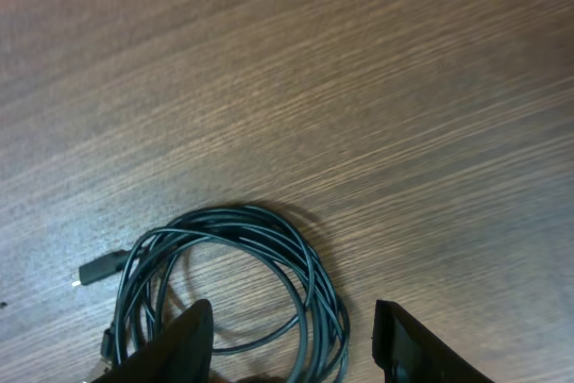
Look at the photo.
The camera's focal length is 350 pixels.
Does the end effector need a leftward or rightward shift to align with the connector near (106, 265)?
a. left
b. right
a
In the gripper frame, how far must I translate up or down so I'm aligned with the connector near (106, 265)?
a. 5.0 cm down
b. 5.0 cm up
a
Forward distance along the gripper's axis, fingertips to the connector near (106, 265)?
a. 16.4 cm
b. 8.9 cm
b
